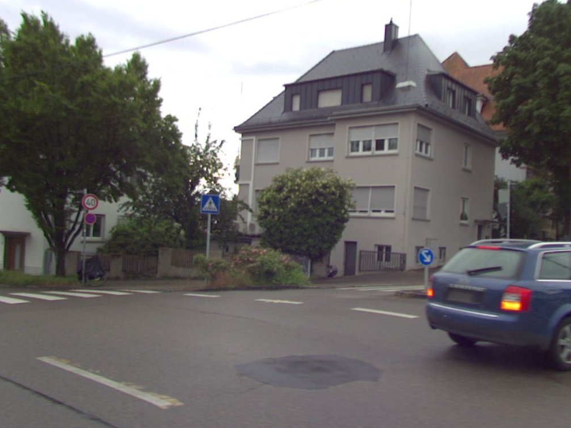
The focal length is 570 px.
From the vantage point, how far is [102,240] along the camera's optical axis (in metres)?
32.8

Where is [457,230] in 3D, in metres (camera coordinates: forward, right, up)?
(31.33, 9.49, -0.91)

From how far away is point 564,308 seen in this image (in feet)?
20.6

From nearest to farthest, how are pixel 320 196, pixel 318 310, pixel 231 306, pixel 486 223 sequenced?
pixel 318 310
pixel 231 306
pixel 320 196
pixel 486 223

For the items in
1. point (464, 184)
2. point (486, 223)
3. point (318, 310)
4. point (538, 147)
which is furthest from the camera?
point (486, 223)

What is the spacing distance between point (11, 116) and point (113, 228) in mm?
12472

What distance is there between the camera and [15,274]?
24.1 meters

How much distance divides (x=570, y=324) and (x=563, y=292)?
1.25ft

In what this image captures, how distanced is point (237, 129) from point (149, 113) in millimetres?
13175

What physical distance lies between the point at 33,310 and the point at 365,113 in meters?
19.8

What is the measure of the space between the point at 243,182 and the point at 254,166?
124cm

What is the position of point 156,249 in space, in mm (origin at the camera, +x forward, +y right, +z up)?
(27253, -6168, -1664)

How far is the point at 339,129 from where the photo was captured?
2998 cm

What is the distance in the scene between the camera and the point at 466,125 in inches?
1221

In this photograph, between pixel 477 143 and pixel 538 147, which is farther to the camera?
pixel 477 143

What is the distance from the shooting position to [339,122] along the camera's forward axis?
3001 centimetres

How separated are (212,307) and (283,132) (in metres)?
22.8

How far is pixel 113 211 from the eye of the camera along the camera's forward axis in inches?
1318

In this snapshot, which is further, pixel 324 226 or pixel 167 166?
pixel 324 226

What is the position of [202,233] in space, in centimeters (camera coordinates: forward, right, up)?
(2878, -418, -97)

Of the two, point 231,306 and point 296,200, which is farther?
point 296,200

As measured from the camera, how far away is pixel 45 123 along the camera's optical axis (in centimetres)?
2077

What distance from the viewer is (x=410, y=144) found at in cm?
2719
